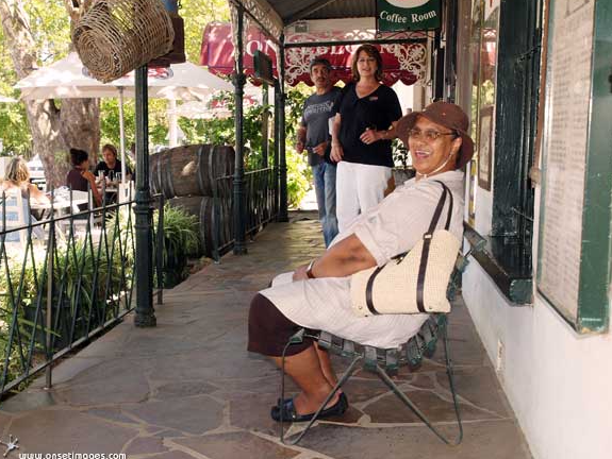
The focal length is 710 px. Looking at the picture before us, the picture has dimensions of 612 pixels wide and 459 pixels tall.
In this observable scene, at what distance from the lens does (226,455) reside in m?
3.14

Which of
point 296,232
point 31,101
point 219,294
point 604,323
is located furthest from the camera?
point 31,101

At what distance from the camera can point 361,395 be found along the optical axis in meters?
3.85

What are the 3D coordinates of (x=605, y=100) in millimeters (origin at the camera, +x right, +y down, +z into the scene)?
(834, -360, 1977)

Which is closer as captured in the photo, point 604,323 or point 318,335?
point 604,323

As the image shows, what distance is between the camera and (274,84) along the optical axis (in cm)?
1022

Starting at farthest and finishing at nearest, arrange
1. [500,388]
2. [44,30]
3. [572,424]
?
[44,30]
[500,388]
[572,424]

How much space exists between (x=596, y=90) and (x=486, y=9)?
2.89m

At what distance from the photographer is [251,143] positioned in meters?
11.2

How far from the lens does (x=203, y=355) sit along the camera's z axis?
4.56 m

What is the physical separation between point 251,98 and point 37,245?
13488 mm

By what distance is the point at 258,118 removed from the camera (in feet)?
36.9

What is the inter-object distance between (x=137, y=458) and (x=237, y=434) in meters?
0.48

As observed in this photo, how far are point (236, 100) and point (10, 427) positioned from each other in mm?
5434

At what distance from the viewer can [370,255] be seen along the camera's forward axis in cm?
303

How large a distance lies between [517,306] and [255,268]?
4.53 m

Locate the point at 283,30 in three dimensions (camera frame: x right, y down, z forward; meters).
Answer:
(-0.35, -3.10, 11.04)

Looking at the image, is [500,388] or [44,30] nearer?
[500,388]

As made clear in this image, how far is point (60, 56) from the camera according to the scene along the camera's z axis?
24695mm

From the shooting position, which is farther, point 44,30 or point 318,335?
point 44,30

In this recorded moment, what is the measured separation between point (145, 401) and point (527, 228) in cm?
226

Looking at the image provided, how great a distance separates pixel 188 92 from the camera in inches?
499

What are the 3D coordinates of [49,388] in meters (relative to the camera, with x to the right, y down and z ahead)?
(-1.42, 0.88, 3.96)
